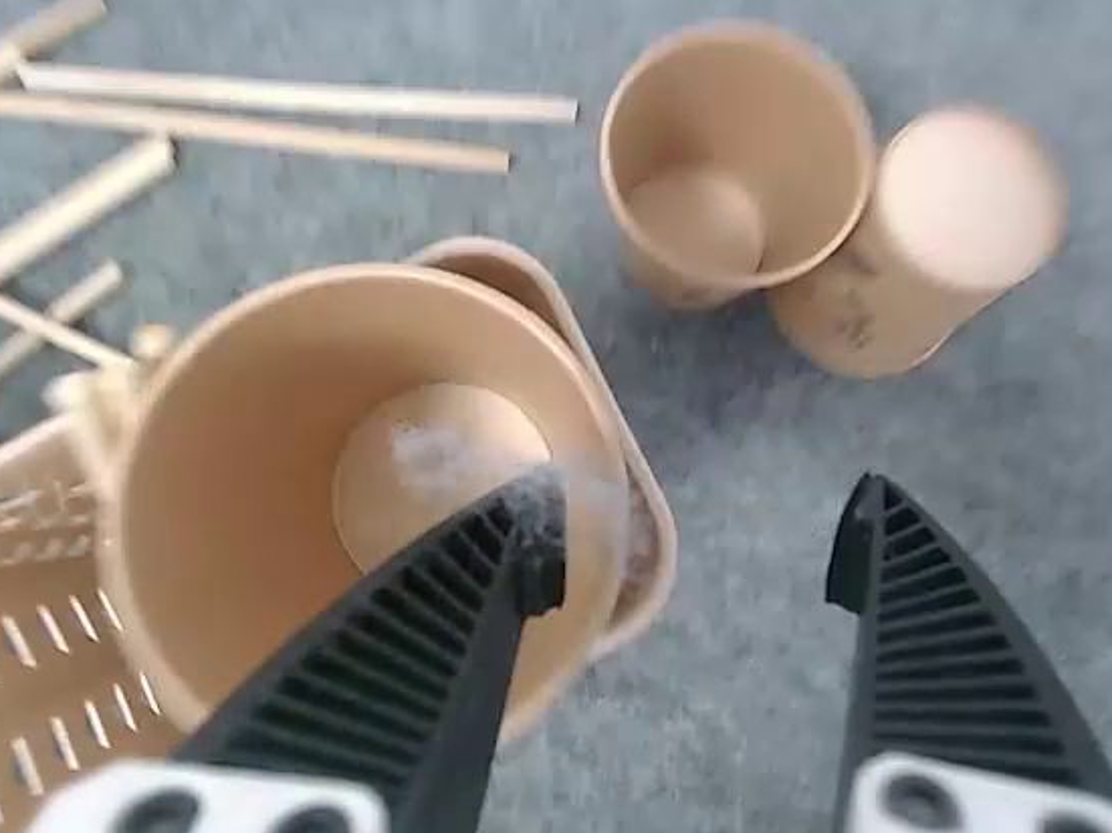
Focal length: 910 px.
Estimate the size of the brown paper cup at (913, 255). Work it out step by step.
Physical span ~ 9.8 cm
Endpoints: (812, 357), (1031, 137)
Span in pixels = sqrt((1031 - 812)**2 + (357 - 137)**2) = 310 px
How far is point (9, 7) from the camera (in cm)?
33.3
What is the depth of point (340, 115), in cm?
33.2
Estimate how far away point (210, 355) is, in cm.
16.1
